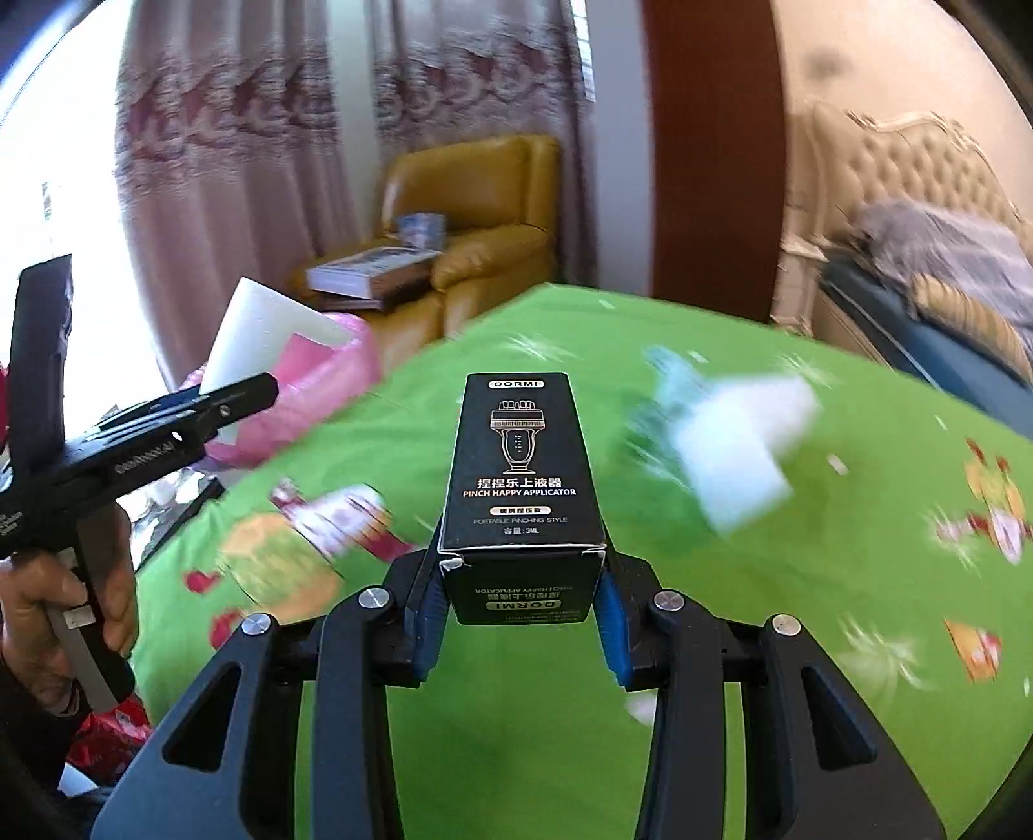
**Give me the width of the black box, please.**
3.7 centimetres

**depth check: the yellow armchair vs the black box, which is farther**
the yellow armchair

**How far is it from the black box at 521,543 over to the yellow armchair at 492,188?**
163.5 centimetres

